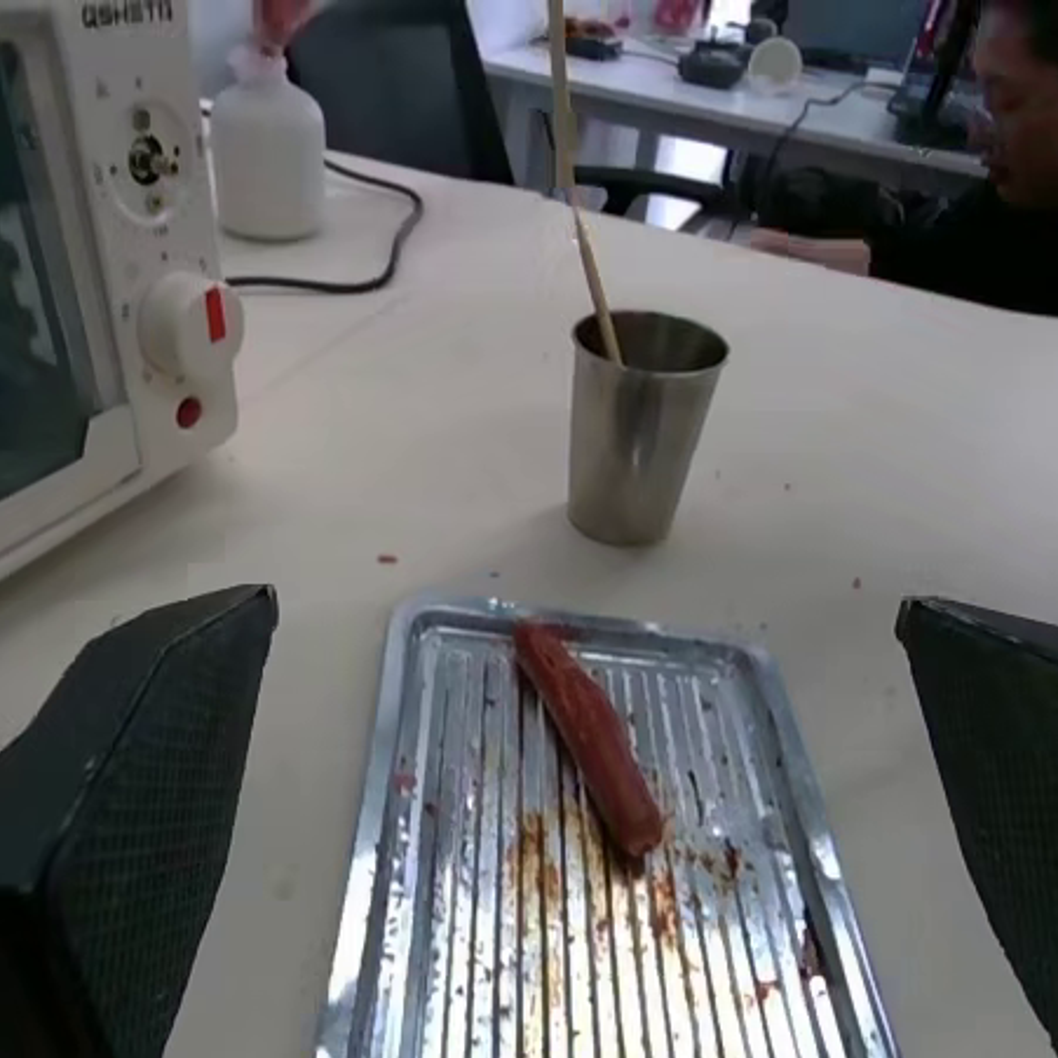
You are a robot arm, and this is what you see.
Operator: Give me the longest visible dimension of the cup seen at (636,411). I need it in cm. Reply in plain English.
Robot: Tip to tip, the cup seen at (636,411) measures about 9.7cm.
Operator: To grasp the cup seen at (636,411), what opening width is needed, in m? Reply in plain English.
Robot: The span of the cup seen at (636,411) from edge to edge is 0.052m.
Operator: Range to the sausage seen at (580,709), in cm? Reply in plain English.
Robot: The estimated depth of the sausage seen at (580,709) from the camera is 29.1cm.
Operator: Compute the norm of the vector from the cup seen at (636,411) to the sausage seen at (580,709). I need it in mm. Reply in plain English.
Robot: The sausage seen at (580,709) lies at a distance from the cup seen at (636,411) of about 120mm.
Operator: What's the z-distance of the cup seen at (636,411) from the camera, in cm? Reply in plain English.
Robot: The distance between the lens and the cup seen at (636,411) is 34.6cm.
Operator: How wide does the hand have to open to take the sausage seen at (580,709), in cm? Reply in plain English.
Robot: The sausage seen at (580,709) measures 1.8cm across.
